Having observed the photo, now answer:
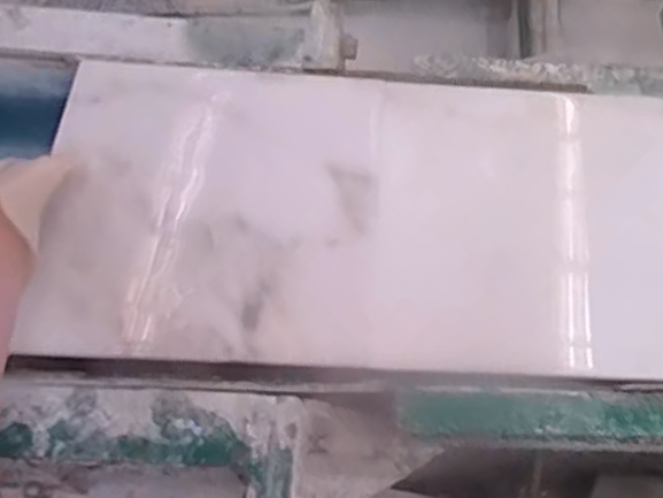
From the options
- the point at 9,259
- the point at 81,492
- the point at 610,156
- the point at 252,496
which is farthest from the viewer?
the point at 81,492

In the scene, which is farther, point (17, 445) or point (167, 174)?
point (167, 174)

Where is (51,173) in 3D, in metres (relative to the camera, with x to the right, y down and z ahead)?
(-0.227, -0.063, 0.638)

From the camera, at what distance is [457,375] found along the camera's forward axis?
0.608 meters

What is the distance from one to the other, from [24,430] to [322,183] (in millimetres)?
323

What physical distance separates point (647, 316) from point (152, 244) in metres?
0.448

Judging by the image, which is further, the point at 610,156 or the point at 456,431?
the point at 610,156

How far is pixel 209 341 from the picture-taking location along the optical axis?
630mm

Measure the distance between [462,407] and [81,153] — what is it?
1.404 ft

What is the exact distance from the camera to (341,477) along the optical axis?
0.727m

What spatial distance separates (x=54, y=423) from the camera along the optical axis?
0.646m

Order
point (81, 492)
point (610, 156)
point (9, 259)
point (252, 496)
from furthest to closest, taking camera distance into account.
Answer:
point (81, 492) → point (610, 156) → point (252, 496) → point (9, 259)

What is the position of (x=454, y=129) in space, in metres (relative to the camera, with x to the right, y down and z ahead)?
(0.126, -0.121, 0.724)

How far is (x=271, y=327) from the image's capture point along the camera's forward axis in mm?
637

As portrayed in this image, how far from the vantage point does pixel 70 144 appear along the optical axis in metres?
0.732

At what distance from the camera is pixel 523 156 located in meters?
0.702

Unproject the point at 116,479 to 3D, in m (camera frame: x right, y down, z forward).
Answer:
(-0.222, 0.243, 0.816)

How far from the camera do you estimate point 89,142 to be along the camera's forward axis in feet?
2.402

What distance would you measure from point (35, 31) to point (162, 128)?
249 mm

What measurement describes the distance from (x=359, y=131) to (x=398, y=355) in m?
0.230

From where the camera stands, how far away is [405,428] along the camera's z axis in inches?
23.30

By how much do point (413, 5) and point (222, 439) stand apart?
146.7 cm

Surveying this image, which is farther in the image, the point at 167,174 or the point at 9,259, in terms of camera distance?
the point at 167,174
